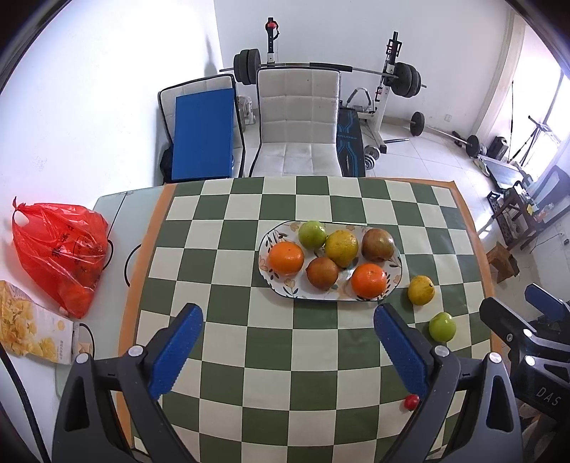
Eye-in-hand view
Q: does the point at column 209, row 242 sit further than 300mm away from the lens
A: yes
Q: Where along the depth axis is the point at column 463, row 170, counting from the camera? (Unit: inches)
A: 66.0in
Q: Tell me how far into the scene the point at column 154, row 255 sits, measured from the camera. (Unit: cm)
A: 43.1cm
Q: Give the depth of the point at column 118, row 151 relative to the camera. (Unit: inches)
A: 24.2in
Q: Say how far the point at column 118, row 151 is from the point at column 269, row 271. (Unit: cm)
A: 78.1cm
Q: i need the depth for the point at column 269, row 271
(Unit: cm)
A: 39.4cm
